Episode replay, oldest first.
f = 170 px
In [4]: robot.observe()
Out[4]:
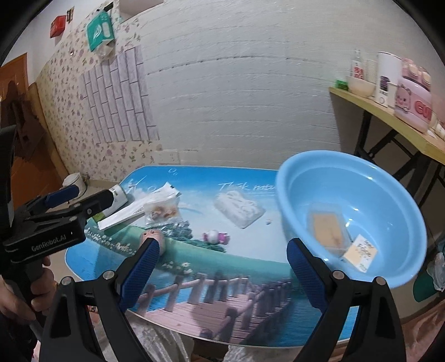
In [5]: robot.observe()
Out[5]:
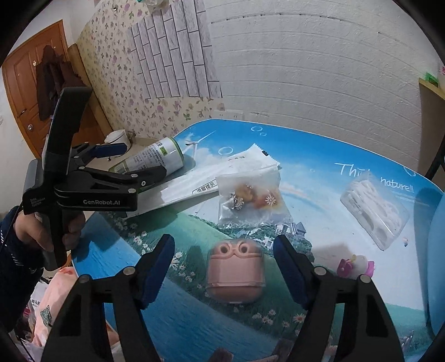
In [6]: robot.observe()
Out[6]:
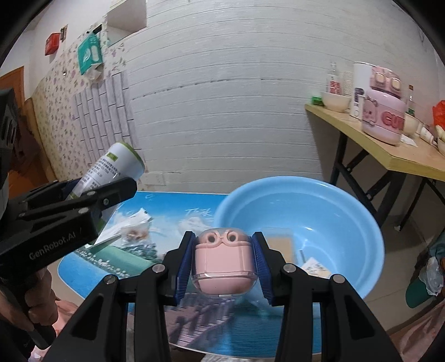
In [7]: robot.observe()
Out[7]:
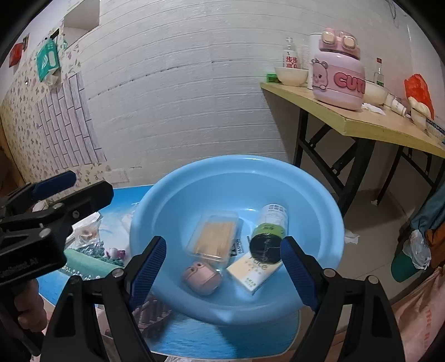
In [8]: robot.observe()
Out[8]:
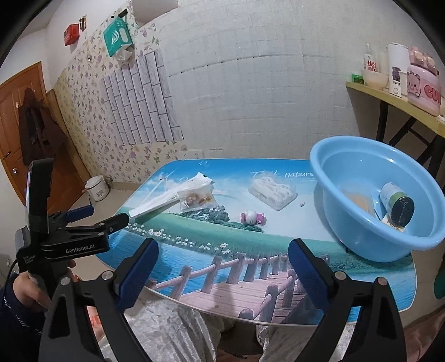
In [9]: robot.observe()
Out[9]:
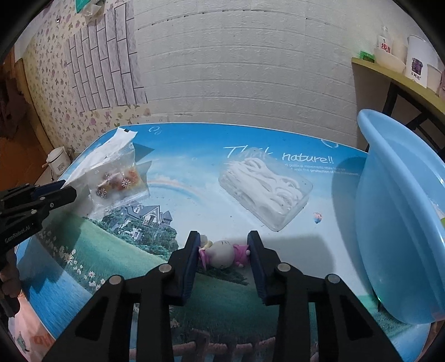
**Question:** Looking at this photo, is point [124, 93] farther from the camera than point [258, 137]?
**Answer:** Yep

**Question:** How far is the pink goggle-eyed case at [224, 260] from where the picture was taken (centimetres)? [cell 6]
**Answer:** 9.3

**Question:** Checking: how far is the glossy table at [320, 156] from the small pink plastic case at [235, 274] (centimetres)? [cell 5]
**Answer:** 19.6

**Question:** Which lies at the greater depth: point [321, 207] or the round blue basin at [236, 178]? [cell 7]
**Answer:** round blue basin at [236, 178]

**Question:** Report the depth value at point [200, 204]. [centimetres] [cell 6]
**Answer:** 42.3

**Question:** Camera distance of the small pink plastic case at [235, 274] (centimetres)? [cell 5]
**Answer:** 9.8

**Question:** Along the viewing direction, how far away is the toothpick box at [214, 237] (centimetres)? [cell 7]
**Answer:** 25.9

